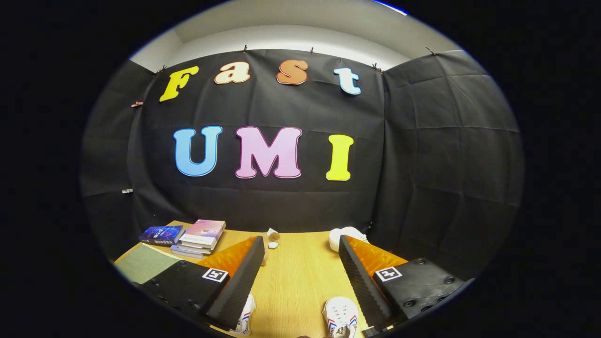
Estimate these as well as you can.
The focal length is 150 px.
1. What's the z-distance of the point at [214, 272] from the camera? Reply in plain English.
Depth: 62 mm.
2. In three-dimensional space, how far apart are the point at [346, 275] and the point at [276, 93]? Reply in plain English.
Around 1060 mm, point to point.
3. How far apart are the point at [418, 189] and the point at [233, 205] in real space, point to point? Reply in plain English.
approx 1072 mm
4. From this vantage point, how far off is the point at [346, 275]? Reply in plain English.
401 mm from the camera.
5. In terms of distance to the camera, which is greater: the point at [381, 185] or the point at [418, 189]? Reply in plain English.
I'd go with the point at [381, 185].
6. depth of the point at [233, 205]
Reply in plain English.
It's about 796 mm away.
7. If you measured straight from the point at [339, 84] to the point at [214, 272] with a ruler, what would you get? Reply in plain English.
The distance is about 1134 mm.
